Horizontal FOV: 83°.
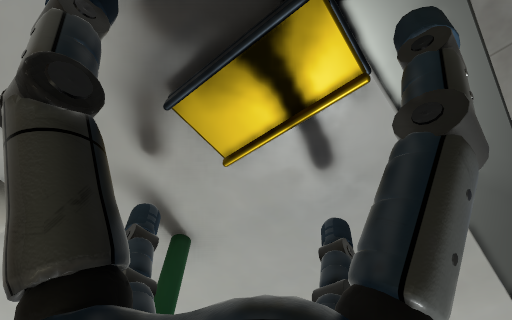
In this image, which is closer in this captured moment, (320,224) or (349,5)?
(349,5)

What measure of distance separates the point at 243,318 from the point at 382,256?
0.027 metres

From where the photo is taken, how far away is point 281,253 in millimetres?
241

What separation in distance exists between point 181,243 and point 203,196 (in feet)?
0.156

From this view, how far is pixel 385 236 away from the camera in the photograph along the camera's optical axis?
0.049m

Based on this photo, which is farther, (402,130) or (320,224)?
(320,224)

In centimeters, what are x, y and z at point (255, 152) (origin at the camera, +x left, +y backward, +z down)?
(0.0, -17.4, -0.5)

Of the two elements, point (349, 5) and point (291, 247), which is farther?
point (291, 247)

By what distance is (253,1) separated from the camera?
0.403ft

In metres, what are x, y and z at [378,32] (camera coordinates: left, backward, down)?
(-0.061, -0.142, -0.063)

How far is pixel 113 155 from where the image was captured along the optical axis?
179 mm

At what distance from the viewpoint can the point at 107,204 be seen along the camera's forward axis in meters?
0.051

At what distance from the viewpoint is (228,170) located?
0.184 m

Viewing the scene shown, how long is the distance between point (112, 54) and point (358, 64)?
115mm

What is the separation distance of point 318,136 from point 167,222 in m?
0.131

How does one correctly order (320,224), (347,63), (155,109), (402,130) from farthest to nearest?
(320,224), (155,109), (347,63), (402,130)

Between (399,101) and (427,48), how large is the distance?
0.324 ft

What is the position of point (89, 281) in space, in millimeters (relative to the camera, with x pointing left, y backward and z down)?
(25, -43, 18)

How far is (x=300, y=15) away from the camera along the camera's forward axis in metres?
0.114

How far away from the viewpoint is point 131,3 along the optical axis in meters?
0.124

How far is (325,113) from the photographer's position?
15.6 cm

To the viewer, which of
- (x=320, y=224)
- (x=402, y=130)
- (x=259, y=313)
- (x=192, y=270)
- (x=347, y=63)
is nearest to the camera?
(x=259, y=313)

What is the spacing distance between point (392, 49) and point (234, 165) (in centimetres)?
10.8
